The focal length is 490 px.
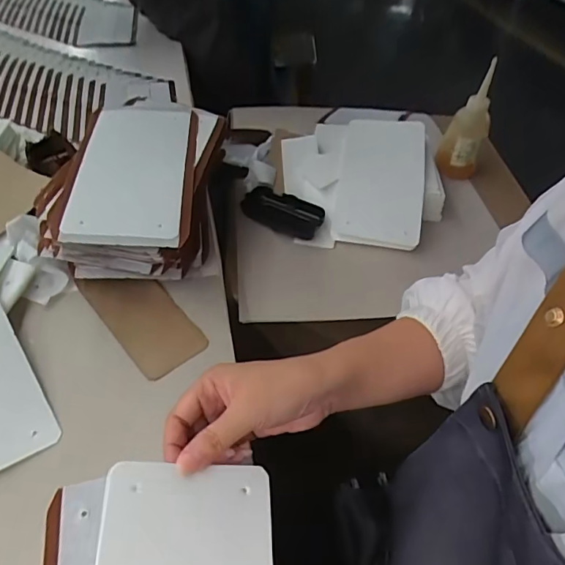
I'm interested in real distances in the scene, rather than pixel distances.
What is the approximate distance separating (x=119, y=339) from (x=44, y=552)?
0.621 feet

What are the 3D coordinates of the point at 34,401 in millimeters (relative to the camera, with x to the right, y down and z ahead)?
(-218, 105, 428)

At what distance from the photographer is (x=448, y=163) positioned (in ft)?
2.482

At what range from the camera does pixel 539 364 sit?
10.22 inches

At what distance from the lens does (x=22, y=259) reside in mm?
515

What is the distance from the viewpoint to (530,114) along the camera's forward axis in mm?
806

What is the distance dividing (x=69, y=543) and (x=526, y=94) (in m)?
0.851

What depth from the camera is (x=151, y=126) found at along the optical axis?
2.057 ft

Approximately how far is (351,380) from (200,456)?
0.124 m

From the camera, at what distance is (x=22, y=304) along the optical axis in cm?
50.3

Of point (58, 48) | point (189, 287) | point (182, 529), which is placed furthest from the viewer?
point (58, 48)

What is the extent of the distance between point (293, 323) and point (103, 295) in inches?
8.09

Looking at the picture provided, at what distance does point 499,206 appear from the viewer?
85.1 centimetres

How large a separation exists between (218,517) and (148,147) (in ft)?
1.639

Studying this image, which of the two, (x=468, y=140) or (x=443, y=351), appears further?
(x=468, y=140)

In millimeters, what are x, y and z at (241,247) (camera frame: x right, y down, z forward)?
(-52, -45, 621)

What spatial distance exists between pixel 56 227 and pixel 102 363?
0.135m

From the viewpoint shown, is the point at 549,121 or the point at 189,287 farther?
the point at 549,121

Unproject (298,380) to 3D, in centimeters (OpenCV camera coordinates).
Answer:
(1.2, 7.1, 35.3)

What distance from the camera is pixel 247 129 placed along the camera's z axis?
81.6 cm

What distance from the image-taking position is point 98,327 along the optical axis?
49.2 cm

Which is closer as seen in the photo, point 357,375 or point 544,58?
point 357,375

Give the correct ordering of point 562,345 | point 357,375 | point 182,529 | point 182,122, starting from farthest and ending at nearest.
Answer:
point 182,122
point 357,375
point 182,529
point 562,345
